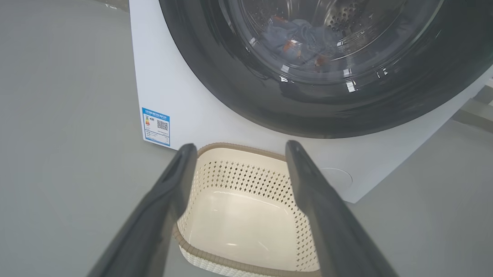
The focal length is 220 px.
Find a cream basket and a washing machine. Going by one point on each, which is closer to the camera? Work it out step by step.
Cream basket: at (242, 234), depth ~ 44.7 cm
Washing machine: at (323, 47), depth ~ 36.1 cm
Comparison: 36.1 < 44.7
Closer to the camera: washing machine
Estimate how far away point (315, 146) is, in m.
0.446
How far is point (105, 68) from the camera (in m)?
0.671
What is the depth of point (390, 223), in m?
0.534
